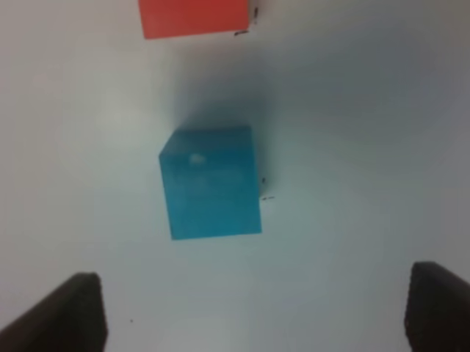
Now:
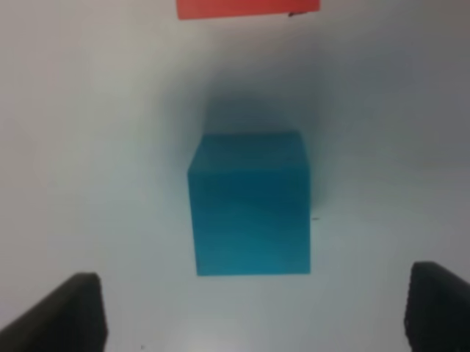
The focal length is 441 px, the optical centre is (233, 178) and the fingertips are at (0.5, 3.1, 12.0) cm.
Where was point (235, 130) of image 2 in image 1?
[199, 126]
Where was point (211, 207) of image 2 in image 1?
[179, 183]
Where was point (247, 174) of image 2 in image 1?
[206, 155]
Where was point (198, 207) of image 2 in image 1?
[169, 183]
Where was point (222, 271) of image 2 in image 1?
[191, 235]
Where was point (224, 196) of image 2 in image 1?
[189, 173]
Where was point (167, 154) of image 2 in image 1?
[144, 148]
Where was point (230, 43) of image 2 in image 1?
[190, 58]
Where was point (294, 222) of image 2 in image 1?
[245, 192]
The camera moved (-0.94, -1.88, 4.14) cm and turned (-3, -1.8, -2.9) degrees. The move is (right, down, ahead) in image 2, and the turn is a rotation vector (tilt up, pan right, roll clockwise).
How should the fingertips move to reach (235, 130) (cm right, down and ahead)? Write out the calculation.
Same point in image 1: (199, 126)
Lens distortion: small
With the camera's turn undone = (199, 126) rotated by (3, 1.8, 2.9) degrees = (216, 101)
Disparity in y = 101 - 130 = -29 px
Pixels from centre = 101 - 178 = -77 px
Depth = (focal length × move down - pixels from centre × move ahead) / disparity = (441 × (-1.88) - (-77) × 4.14) / (-29) = (-829.08 - (-318.78)) / (-29) = -510.3 / (-29) = 17.6 cm
Right of the camera = (x - centre x) × depth / focal length = (235 - 233) × 17.6 / 441 = 0.1 cm
Down from the camera = (y - centre y) × depth / focal length = (130 - 178) × 17.6 / 441 = -1.9 cm
From the fingertips = (right, down, depth) - fingertips = (0.1, -1.9, 17.6) - (0.5, 3.1, 12.0) = (-0.4, -5.0, 5.6) cm
Would closing now pinch that exact spot? no
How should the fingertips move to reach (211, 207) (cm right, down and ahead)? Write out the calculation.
Same point in image 1: (179, 183)
Lens distortion: small
With the camera's turn undone = (179, 183) rotated by (3, 1.8, 2.9) degrees = (193, 158)
Disparity in y = 158 - 207 = -49 px
Pixels from centre = 158 - 178 = -20 px
Depth = (focal length × move down - pixels from centre × move ahead) / disparity = (441 × (-1.88) - (-20) × 4.14) / (-49) = (-829.08 - (-82.8)) / (-49) = -746.28 / (-49) = 15.2 cm
Right of the camera = (x - centre x) × depth / focal length = (211 - 233) × 15.2 / 441 = -0.8 cm
Down from the camera = (y - centre y) × depth / focal length = (207 - 178) × 15.2 / 441 = 1.0 cm
From the fingertips = (right, down, depth) - fingertips = (-0.8, 1.0, 15.2) - (0.5, 3.1, 12.0) = (-1.3, -2.1, 3.2) cm
Would closing now pinch that exact spot? no
